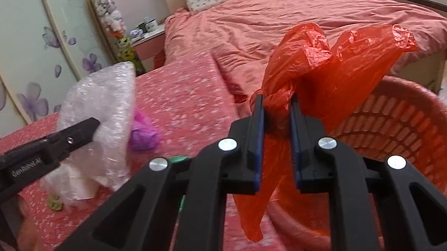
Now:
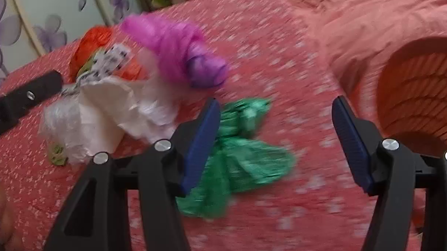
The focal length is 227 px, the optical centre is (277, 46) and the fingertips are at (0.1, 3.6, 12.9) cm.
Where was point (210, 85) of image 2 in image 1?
[146, 149]
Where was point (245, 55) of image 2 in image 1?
[176, 123]
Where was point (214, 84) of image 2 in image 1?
[149, 148]
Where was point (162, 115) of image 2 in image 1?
[120, 171]
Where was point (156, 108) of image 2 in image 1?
[115, 166]
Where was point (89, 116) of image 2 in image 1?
[73, 172]
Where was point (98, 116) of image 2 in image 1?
[79, 172]
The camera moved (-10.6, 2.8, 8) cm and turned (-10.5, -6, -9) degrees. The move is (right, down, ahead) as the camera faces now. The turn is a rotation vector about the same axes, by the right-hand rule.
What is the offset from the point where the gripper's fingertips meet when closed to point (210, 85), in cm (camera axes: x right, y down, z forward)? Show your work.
Match in image 1: (146, 149)
Lens distortion: too large to triangulate
Depth by eye ≈ 21.7 cm
Right of the camera ≈ -6.7 cm
Down from the camera ≈ 3.9 cm
Offset = (right, down, depth) − fingertips = (-6.7, 3.9, 21.7) − (0.1, 3.6, 12.9) = (-6.8, 0.3, 8.8) cm
Between the fingers? no
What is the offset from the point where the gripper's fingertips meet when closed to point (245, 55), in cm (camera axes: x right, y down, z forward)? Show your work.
Match in image 1: (176, 123)
Lens distortion: too large to triangulate
Depth by eye ≈ 29.9 cm
Right of the camera = (x − centre x) × depth / focal length = (245 − 277) × 29.9 / 227 = -4.2 cm
Down from the camera = (y − centre y) × depth / focal length = (55 − 46) × 29.9 / 227 = 1.2 cm
Offset = (right, down, depth) − fingertips = (-4.2, 1.2, 29.9) − (0.1, 3.6, 12.9) = (-4.3, -2.4, 17.0) cm
Between the fingers? no
